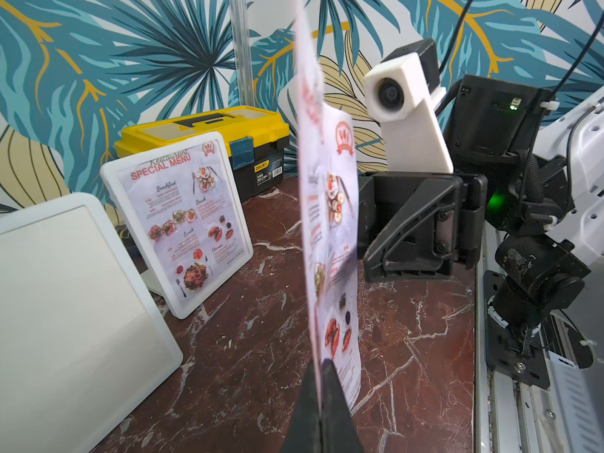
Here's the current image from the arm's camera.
From where the camera is, is the surface at 577,287 the more distant one compared to the surface at 99,34?
(a) Yes
(b) No
b
how far is it the surface at 99,34 to the surface at 531,307
(a) 0.85 m
(b) 0.44 m
(c) 1.63 m
a
What is the true 3D distance from the surface at 577,287 to the surface at 312,425?
(a) 0.86 m
(b) 3.82 m
(c) 1.82 m
(d) 0.41 m
d
Is the surface at 221,67 or is the surface at 465,48 the farther one from the camera?
(a) the surface at 465,48
(b) the surface at 221,67
b
Tell me the distance from the viewpoint to the surface at 531,307.
(a) 0.33 m
(b) 1.36 m
(c) 2.75 m
(d) 0.67 m
a
Camera distance of the surface at 312,425?
(a) 0.10 m
(b) 0.16 m
(c) 0.06 m
c
